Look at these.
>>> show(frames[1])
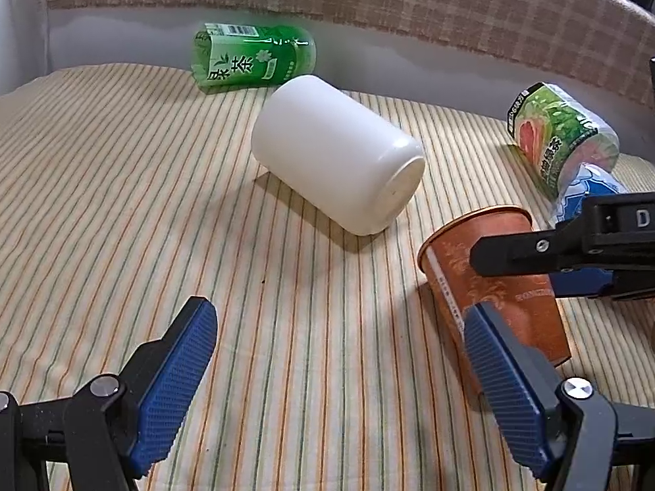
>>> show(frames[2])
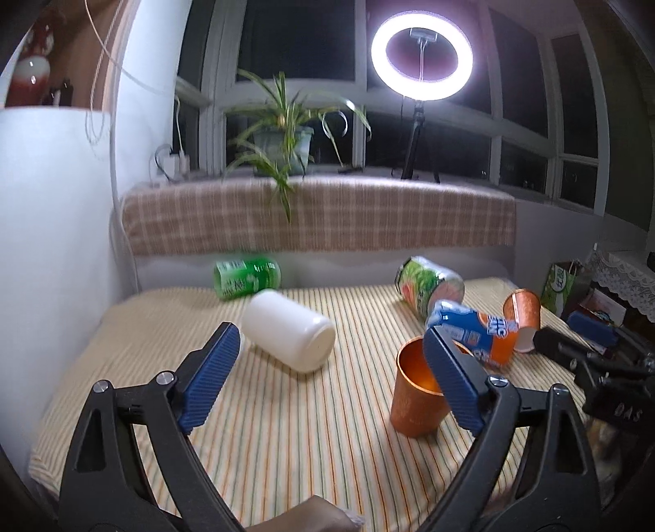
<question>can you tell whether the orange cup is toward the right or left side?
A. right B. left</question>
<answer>A.</answer>
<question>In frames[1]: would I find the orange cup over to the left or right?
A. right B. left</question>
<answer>A.</answer>
